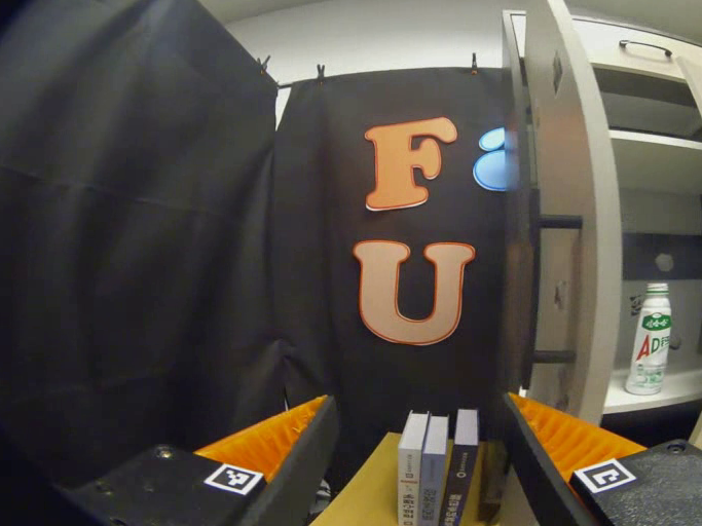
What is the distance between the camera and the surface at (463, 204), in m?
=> 0.807
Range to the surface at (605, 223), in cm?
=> 13.5
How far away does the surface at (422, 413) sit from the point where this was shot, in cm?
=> 84.8
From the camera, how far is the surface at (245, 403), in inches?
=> 31.1
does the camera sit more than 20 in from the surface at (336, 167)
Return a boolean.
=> True
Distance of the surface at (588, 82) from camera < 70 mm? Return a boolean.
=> False
